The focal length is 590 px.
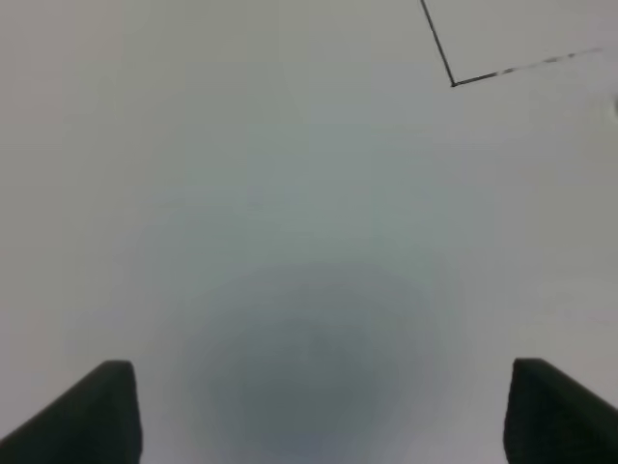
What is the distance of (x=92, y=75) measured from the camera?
18.95 inches

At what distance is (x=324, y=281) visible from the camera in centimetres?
41.7

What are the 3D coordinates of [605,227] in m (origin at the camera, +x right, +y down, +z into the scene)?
(0.209, -0.001, 0.415)

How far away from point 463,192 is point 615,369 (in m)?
0.15

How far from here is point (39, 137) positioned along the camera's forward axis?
0.47 meters

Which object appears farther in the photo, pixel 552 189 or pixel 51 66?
pixel 51 66

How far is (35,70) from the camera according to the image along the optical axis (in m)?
0.49

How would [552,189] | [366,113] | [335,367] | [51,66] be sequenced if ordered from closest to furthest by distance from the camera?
[335,367] < [552,189] < [366,113] < [51,66]

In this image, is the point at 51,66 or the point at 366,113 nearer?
the point at 366,113

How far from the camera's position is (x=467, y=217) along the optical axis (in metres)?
0.42

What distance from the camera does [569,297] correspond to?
402 mm

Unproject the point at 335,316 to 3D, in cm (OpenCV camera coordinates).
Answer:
(1.9, 6.1, 40.8)

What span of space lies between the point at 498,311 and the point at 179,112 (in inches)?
11.11

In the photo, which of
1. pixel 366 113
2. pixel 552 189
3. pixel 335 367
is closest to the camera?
pixel 335 367

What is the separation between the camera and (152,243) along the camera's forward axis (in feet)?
1.43

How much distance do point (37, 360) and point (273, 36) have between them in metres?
0.30

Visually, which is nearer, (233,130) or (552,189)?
(552,189)

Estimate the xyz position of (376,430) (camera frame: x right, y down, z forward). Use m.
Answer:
(0.044, 0.131, 0.384)

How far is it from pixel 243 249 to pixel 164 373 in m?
0.10

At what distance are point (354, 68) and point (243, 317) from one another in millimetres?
213

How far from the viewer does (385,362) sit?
1.301ft

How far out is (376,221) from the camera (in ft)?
1.40

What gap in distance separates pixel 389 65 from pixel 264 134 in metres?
0.11
